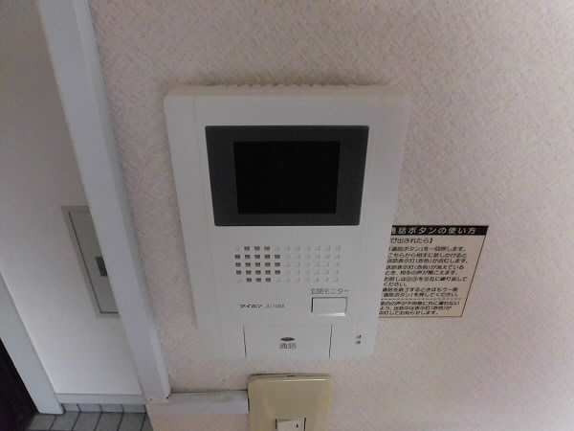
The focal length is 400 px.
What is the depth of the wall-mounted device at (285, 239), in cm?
24.0
